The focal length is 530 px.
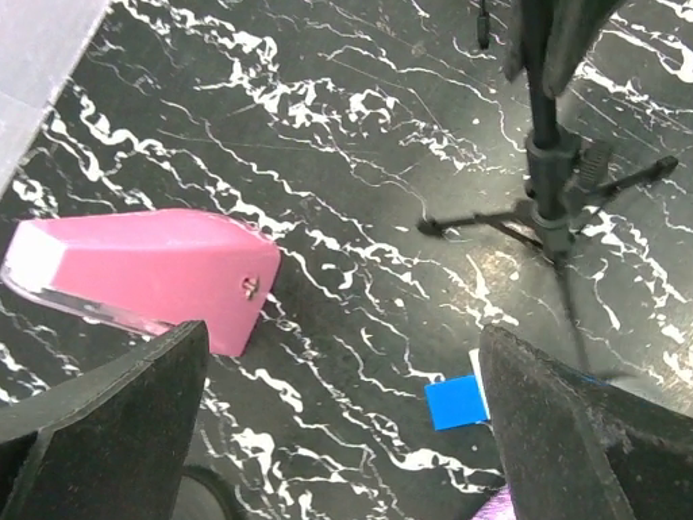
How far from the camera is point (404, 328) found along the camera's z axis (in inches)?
16.48

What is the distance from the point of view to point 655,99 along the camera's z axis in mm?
377

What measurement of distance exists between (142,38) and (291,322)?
0.339m

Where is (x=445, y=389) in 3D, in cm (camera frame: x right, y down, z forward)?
(6.9, 9.1, 37.1)

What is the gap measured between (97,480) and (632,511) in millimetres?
82

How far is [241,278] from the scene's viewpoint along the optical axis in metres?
0.423

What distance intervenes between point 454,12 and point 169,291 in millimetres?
316

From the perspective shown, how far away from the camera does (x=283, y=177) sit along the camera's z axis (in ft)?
1.548

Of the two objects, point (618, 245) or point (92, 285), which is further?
point (618, 245)

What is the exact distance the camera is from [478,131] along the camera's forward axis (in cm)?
41.8

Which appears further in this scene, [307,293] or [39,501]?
[307,293]

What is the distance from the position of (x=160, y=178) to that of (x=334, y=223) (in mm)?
191

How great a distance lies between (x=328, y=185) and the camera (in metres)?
0.456

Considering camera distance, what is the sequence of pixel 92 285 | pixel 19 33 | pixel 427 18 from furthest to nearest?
1. pixel 19 33
2. pixel 427 18
3. pixel 92 285

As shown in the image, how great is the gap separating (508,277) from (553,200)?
133 millimetres

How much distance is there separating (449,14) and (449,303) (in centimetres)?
23.8

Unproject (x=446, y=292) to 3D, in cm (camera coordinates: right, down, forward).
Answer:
(7.8, 2.5, 41.1)

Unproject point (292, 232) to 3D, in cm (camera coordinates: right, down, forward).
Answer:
(-4.7, -2.3, 46.2)

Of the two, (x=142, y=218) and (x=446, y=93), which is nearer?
(x=142, y=218)

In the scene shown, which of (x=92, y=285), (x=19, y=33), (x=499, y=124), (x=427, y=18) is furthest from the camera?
(x=19, y=33)

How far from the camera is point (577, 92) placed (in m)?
0.396

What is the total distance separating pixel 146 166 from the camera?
20.69 inches

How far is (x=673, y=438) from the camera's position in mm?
69
